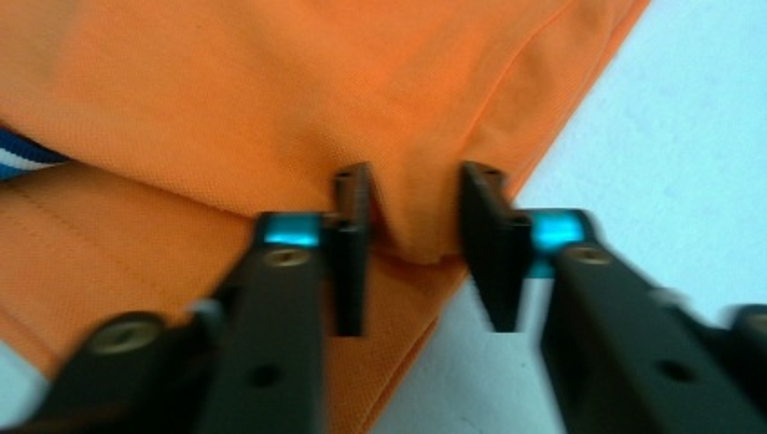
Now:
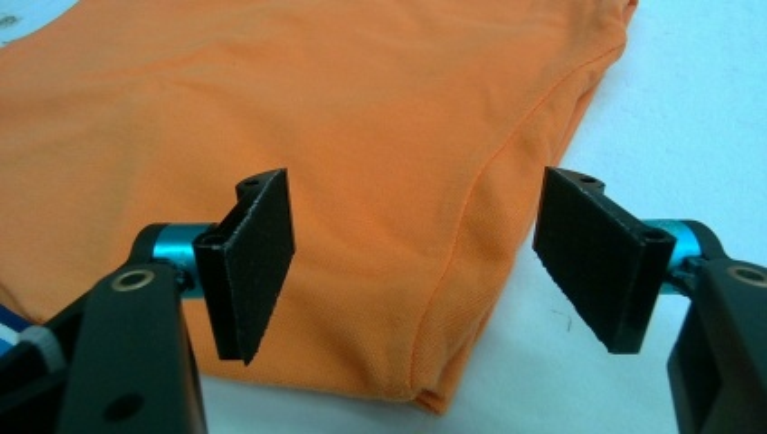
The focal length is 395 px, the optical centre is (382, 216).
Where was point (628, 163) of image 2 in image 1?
[616, 198]
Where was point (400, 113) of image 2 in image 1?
[332, 49]
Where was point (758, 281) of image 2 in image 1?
on the gripper
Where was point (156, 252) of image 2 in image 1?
on the gripper
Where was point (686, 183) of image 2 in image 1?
[679, 244]
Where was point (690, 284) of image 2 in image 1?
on the gripper
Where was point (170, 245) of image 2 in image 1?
on the gripper
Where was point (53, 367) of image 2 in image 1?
on the gripper
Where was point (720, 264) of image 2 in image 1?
on the gripper
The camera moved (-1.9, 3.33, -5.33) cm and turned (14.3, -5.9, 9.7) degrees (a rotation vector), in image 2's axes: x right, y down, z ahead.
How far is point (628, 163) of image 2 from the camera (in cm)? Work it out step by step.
Same point in image 1: (616, 198)
Lens distortion: small
Without the rotation = (616, 198) rotated by (-14.3, 5.9, -9.7) degrees = (678, 253)
Disparity in y = 253 − 163 = 90 px
Pixels from centre = 253 − 216 = 37 px
Depth = (focal length × move down − pixels from centre × move ahead) ÷ disparity = (395 × 3.33 − 37 × (-5.33)) ÷ 90 = (1315.35 − (-197.21)) ÷ 90 = 1512.56 ÷ 90 = 16.8 cm
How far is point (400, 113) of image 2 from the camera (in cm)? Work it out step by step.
Same point in image 1: (332, 49)
Lens distortion: small
Without the rotation = (332, 49) rotated by (-14.3, 5.9, -9.7) degrees = (358, 163)
Disparity in y = 163 − 113 = 50 px
Pixels from centre = 163 − 216 = -53 px
Depth = (focal length × move down − pixels from centre × move ahead) ÷ disparity = (395 × 3.33 − (-53) × (-5.33)) ÷ 50 = (1315.35 − 282.49) ÷ 50 = 1032.86 ÷ 50 = 20.7 cm
